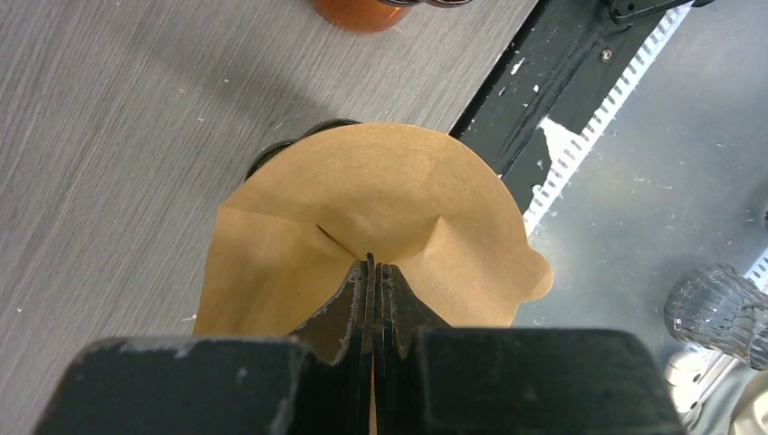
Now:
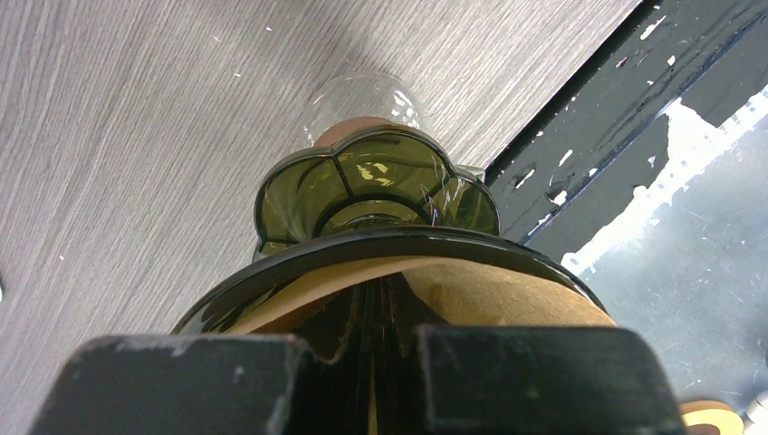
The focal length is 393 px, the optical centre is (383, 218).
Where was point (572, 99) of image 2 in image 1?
[472, 121]
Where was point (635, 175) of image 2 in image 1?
[530, 176]
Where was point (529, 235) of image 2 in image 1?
hidden
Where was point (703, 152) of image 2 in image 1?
[575, 155]
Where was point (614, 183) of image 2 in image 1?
[517, 184]
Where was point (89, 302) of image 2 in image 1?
[45, 356]
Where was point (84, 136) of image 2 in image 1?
[54, 183]
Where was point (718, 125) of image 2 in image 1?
[579, 133]
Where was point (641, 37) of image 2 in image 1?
[511, 73]
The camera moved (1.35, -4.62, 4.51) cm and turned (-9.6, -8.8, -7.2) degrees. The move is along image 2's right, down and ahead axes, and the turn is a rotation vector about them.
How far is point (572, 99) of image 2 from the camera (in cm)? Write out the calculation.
Same point in image 1: (472, 121)
Lens distortion: small
Corrected for the turn = (472, 121) rotated by (9.6, 8.8, 7.2) degrees = (563, 58)
Parallax in y = 58 - 99 = -41 px
Pixels from centre = 58 - 218 = -160 px
Depth = (focal length * move down - pixels from centre * move ahead) / parallax = (393 * (-4.62) - (-160) * 4.51) / (-41) = (-1815.66 - (-721.6)) / (-41) = -1094.06 / (-41) = 26.7 cm
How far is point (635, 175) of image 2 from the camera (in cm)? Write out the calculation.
Same point in image 1: (530, 176)
Lens distortion: small
Corrected for the turn = (530, 176) rotated by (9.6, 8.8, 7.2) degrees = (619, 127)
Parallax in y = 127 - 175 = -48 px
Pixels from centre = 127 - 218 = -91 px
Depth = (focal length * move down - pixels from centre * move ahead) / parallax = (393 * (-4.62) - (-91) * 4.51) / (-48) = (-1815.66 - (-410.41)) / (-48) = -1405.25 / (-48) = 29.3 cm
